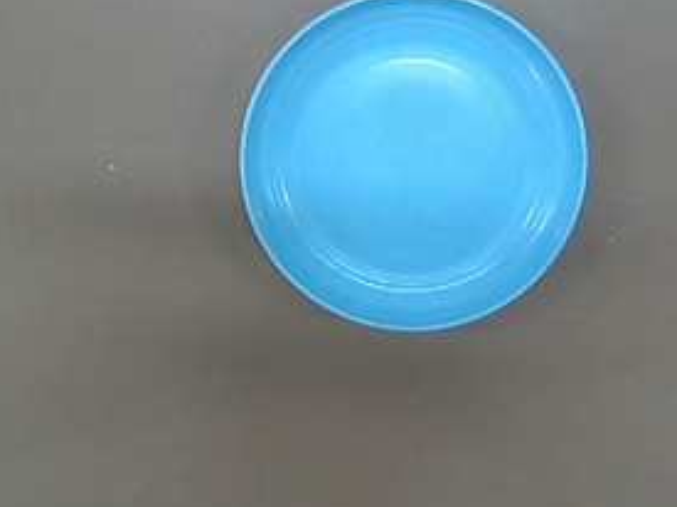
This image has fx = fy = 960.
Does the blue plate located at [414, 136] stretch wider than 10 centimeters? Return a boolean.
Answer:
true
